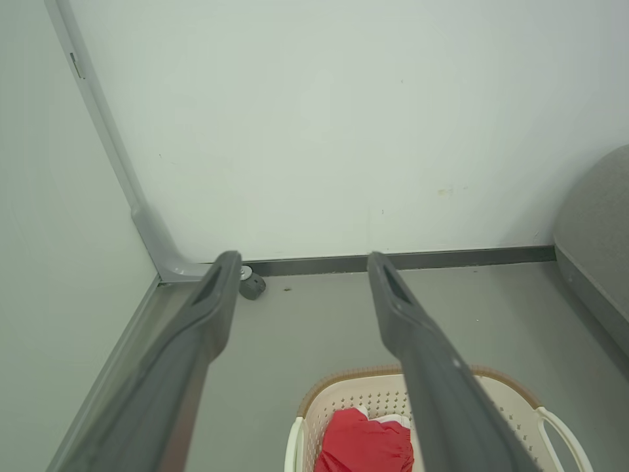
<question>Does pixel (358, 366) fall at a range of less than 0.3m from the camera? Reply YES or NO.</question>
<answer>NO</answer>
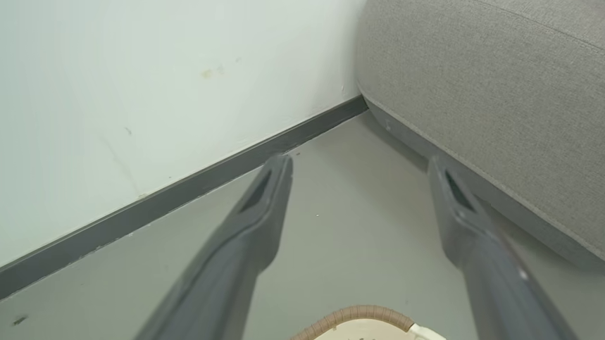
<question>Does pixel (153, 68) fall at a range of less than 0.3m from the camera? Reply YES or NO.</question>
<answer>NO</answer>
